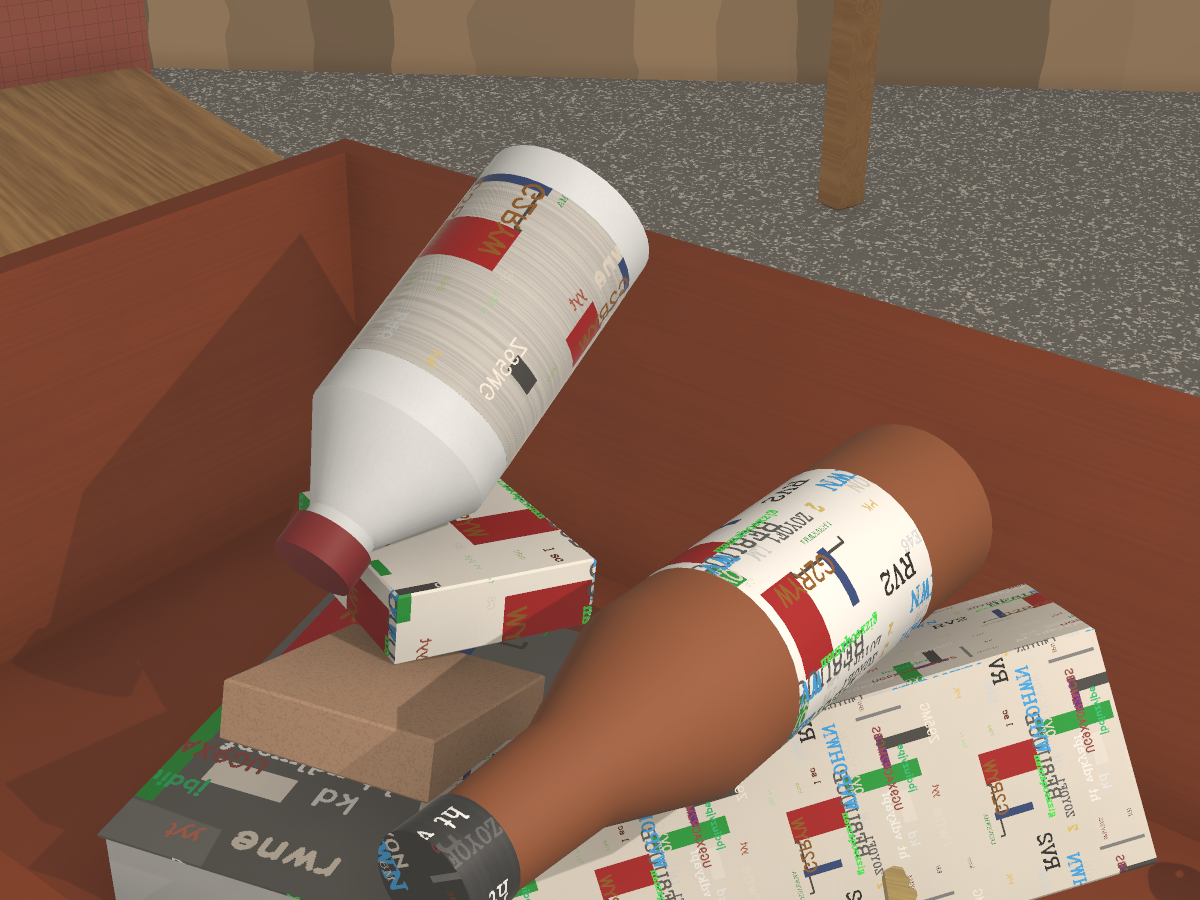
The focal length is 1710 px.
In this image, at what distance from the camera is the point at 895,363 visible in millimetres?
635

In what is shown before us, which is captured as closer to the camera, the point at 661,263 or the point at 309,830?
the point at 309,830

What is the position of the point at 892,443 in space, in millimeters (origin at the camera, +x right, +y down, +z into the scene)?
(92, -2, 537)

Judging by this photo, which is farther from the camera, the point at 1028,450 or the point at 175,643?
the point at 175,643

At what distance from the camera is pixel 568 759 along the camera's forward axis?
0.418 metres

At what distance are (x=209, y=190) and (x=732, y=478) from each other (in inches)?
10.09

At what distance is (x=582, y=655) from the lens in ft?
1.469

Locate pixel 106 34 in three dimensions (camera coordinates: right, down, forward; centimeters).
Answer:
(-41.6, -35.0, 143.9)

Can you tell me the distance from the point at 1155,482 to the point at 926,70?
313.5 centimetres

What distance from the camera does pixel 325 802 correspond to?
0.592 m

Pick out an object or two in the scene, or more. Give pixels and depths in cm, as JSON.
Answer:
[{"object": "box", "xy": [910, 782], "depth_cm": 49.7}]

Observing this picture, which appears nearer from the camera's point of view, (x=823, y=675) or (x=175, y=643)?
(x=823, y=675)

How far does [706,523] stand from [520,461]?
0.342 ft

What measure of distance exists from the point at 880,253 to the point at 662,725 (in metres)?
2.430

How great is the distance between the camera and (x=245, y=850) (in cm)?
57.0

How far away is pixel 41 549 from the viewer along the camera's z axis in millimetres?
713

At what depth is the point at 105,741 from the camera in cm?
67.2

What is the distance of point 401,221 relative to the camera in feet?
2.541
